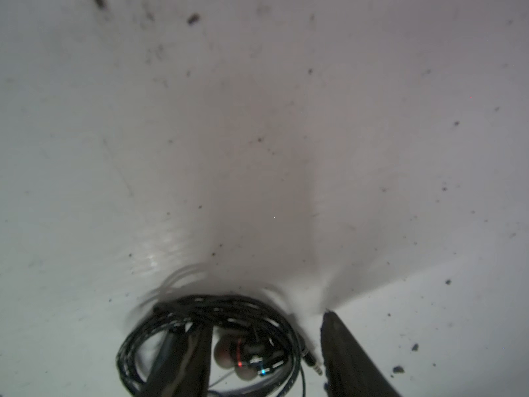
**Question:** Counting objects from the left edge of the photo, would the loose black earphones seen at (228, 352) be counted before the jack plug seen at (312, 363)?
**Answer:** yes

**Question:** If the column index for the loose black earphones seen at (228, 352) were accidentally copied from the jack plug seen at (312, 363), would it be too large or too small, with columns numbered left to right?
**Answer:** too large

